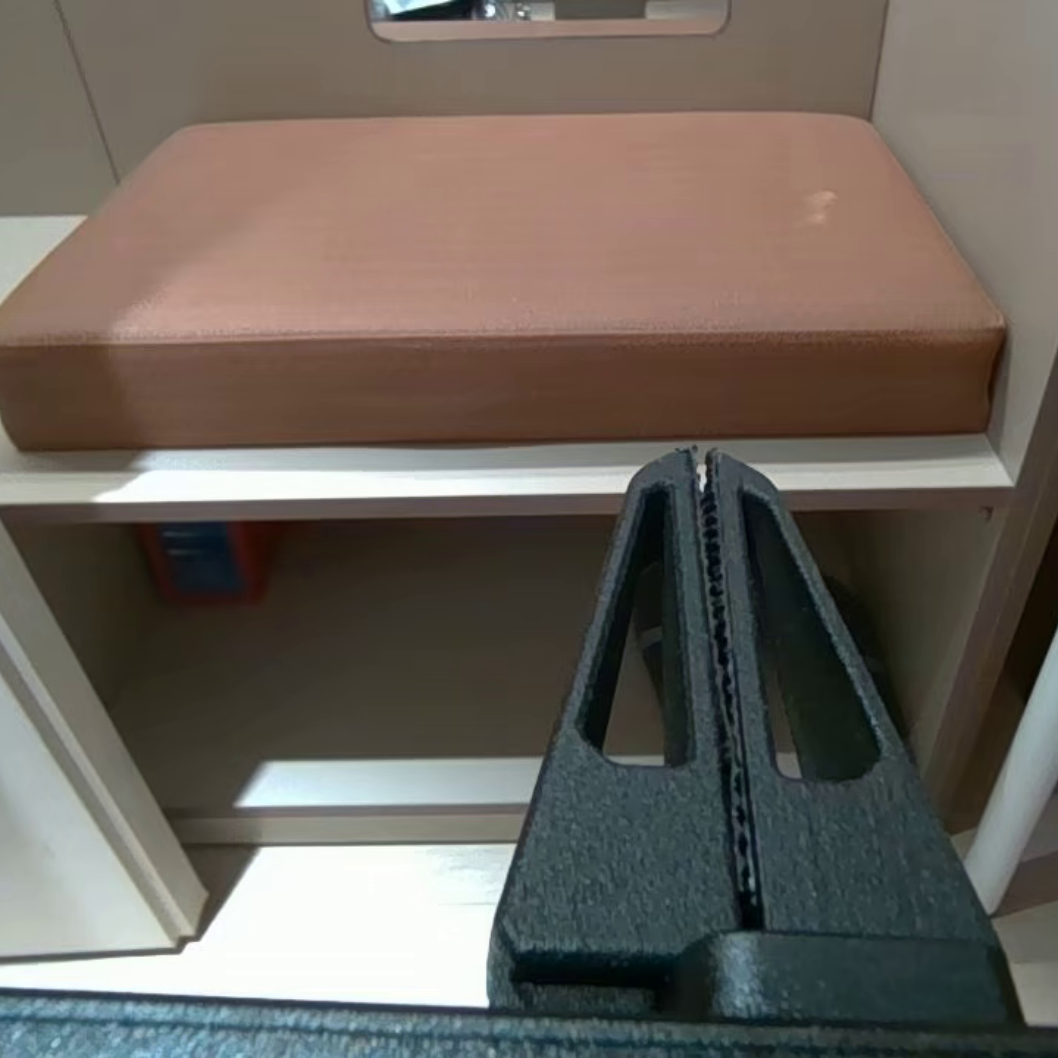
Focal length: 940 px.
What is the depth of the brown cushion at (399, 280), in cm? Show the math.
True size: about 67.3 cm
Edges: (18, 287), (970, 271)
Size in pixels = sqrt((970 - 18)^2 + (287 - 271)^2) = 952 px
Distance = focal length * true size / size in pixels = 940 * 67.3 / 952 = 66.5 cm
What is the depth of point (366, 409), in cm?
63.9
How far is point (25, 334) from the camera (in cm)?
61.6
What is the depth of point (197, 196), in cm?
77.5
